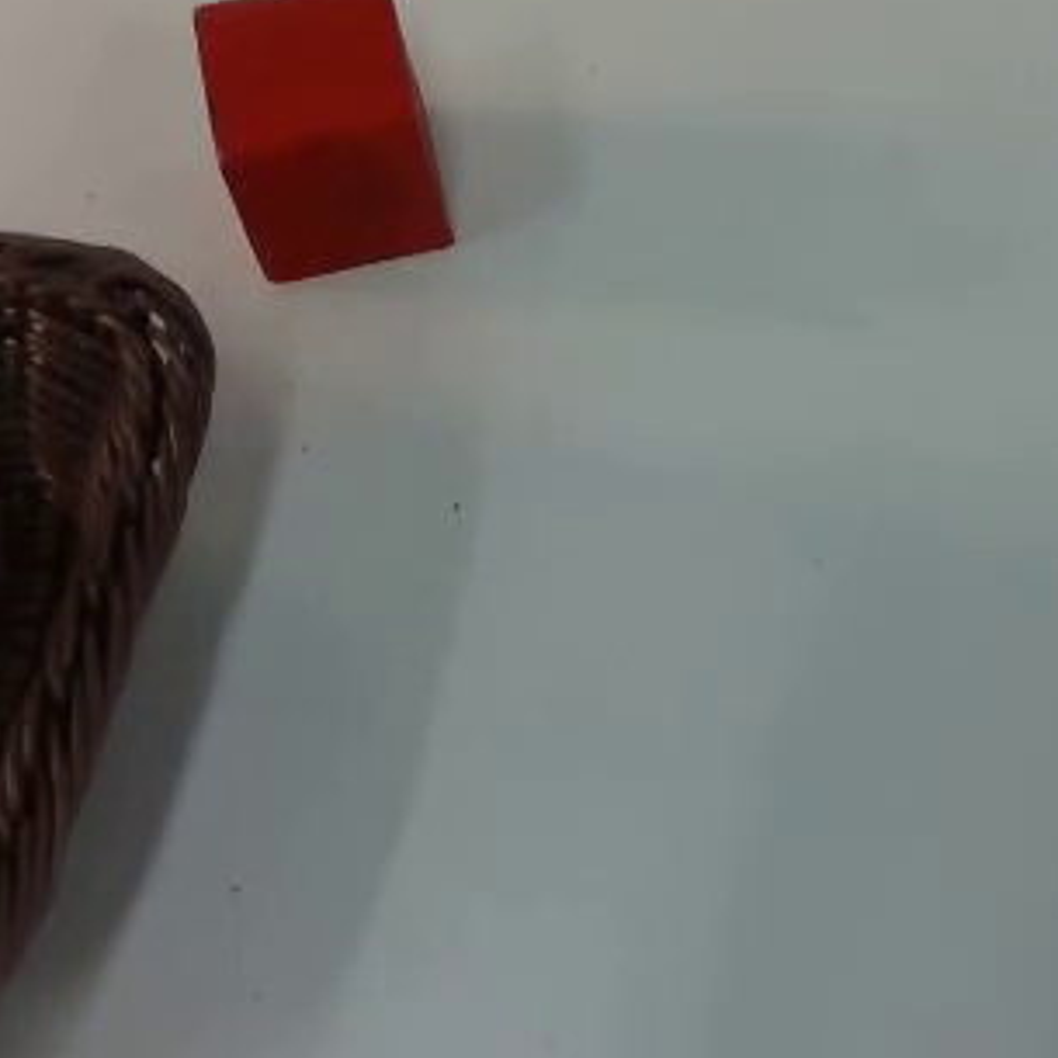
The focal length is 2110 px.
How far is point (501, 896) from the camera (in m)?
0.464
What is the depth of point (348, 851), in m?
0.471
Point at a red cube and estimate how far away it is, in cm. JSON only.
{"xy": [320, 123], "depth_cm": 50.4}
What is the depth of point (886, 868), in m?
0.463
